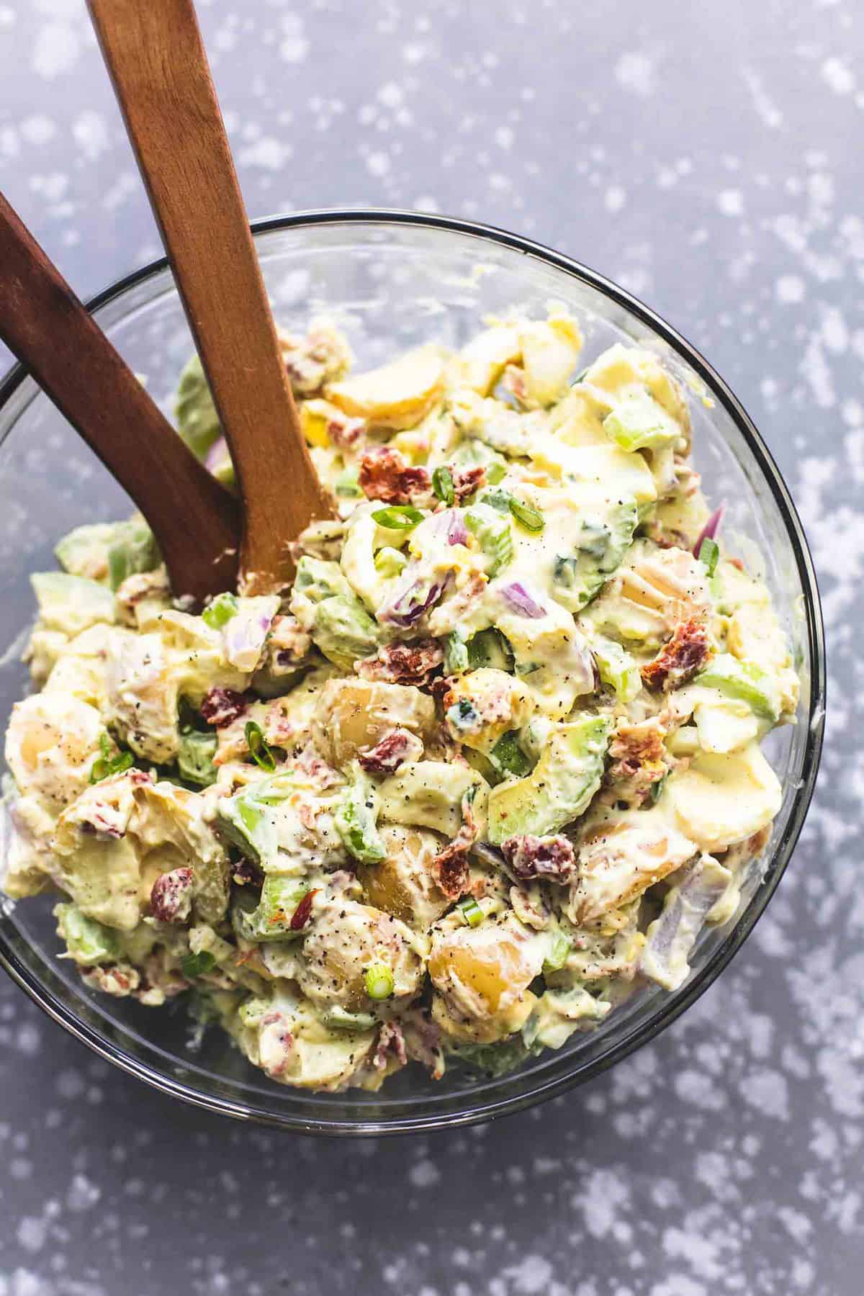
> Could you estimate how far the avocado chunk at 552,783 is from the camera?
Maybe 48.7 cm.
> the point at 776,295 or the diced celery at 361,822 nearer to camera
It's the diced celery at 361,822.
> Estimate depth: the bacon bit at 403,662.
49.7 cm from the camera.
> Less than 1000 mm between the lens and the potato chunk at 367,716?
Yes.
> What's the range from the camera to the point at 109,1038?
55.5 cm from the camera.
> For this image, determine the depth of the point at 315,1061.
50.6 cm from the camera.
